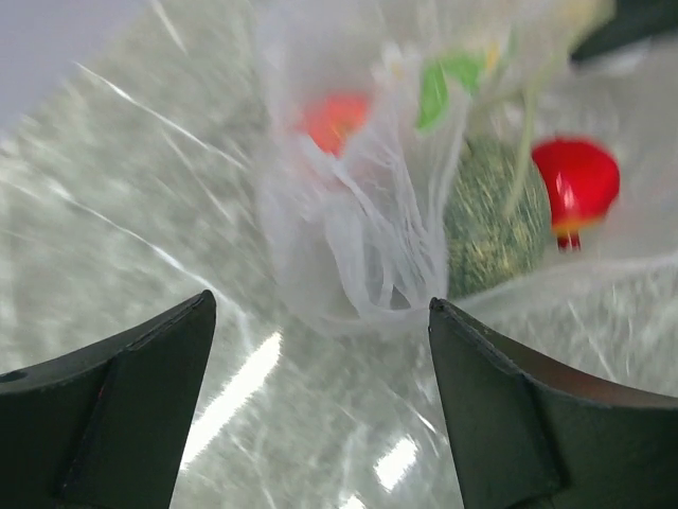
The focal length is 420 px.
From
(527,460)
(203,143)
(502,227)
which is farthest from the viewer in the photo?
(203,143)

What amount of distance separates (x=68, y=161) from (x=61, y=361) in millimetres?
333

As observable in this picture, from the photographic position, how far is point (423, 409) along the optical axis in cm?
33.1

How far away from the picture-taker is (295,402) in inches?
12.94

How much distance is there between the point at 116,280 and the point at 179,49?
0.21 m

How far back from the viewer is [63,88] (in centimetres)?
36.2

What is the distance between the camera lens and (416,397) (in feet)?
1.09

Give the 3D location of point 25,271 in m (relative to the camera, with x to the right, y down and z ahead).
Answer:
(-0.256, 0.012, 0.337)

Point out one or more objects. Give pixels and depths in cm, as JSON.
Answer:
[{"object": "red ball", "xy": [575, 180], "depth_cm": 29.1}]

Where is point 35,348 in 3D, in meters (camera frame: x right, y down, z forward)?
(-0.242, 0.073, 0.328)

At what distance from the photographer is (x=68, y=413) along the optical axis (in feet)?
0.23

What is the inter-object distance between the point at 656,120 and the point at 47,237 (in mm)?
546

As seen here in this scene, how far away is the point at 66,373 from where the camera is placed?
78 mm

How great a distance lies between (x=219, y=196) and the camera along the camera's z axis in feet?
1.16

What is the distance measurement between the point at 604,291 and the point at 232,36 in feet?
1.30

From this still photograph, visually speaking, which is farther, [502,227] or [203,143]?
[203,143]

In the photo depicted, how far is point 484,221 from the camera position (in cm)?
23.6
